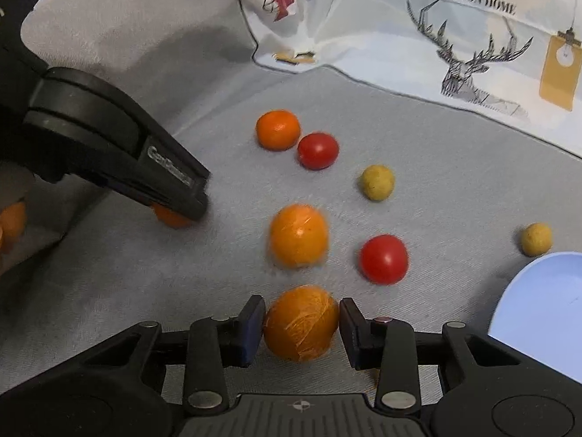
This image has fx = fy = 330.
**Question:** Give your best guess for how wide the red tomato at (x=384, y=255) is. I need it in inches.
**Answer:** About 1.2 in

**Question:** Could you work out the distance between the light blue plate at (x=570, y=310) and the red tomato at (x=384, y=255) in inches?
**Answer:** About 6.1 in

